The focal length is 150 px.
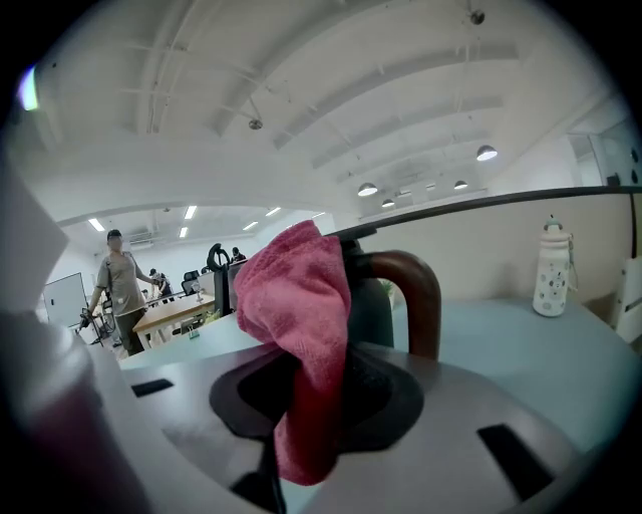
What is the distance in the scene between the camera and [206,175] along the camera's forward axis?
1975 millimetres

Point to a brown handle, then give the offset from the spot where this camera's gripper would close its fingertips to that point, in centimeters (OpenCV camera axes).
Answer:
(415,290), offset (6.6, -3.5, -2.3)

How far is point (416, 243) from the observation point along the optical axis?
36.6cm

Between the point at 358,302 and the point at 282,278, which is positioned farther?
the point at 358,302

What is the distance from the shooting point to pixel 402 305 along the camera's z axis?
397 millimetres

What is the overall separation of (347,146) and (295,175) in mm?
1624

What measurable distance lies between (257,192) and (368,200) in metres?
4.794

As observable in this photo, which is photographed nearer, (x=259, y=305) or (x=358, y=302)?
(x=259, y=305)

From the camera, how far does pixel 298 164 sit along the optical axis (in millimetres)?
3664

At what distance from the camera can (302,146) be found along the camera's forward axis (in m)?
3.278

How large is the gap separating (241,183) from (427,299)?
3264mm

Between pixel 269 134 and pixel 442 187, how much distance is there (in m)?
5.967

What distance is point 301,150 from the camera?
341.1 cm

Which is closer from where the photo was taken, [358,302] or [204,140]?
[358,302]

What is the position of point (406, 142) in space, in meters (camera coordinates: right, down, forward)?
(2.424, -3.357, 3.234)

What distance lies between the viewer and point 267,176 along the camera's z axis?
2.951 meters

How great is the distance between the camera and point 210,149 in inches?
76.22

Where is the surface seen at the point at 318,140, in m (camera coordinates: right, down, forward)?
(-0.038, -3.034, 3.167)
